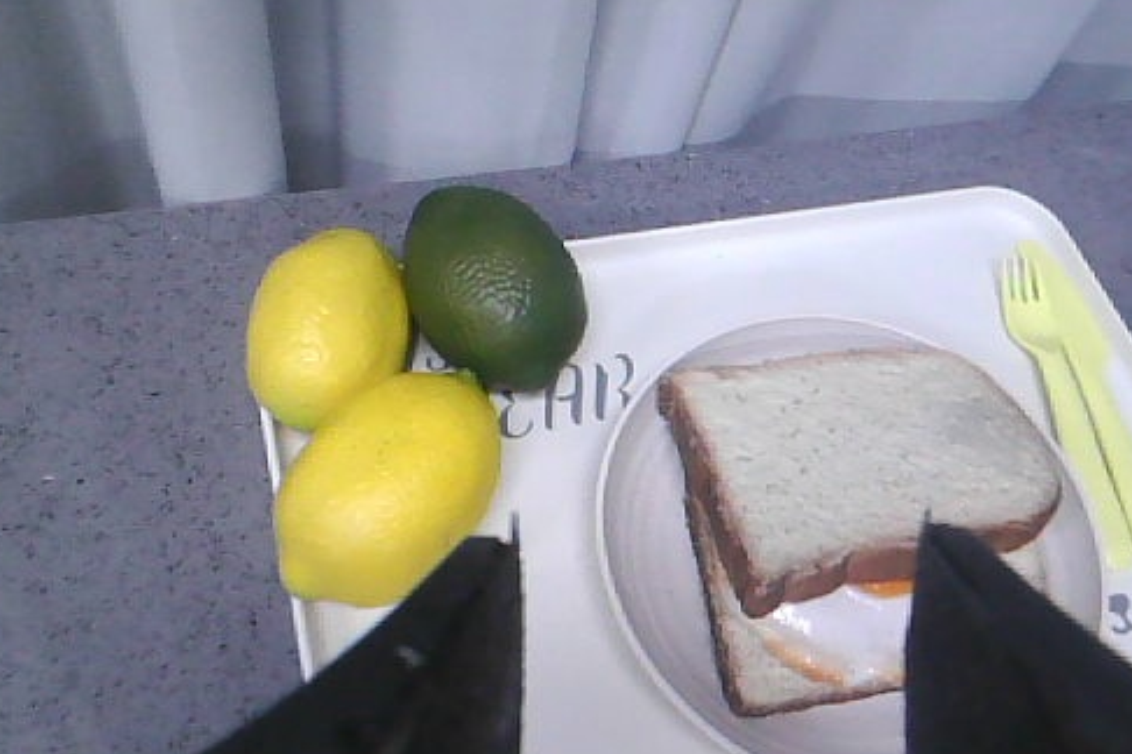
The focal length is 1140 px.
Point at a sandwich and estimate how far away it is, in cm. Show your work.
Position in the image: (816, 457)
Edge pixels: (695, 550), (1057, 469)
Apparent size = √((1057 − 695)² + (550 − 469)²) = 371 px
Physical size ≈ 13.9 cm
Depth = focal length × physical size / apparent size = 1140 × 13.9 / 371 = 42.7 cm
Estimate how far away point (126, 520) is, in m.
0.40
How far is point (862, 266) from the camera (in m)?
0.53
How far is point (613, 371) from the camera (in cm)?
47.1
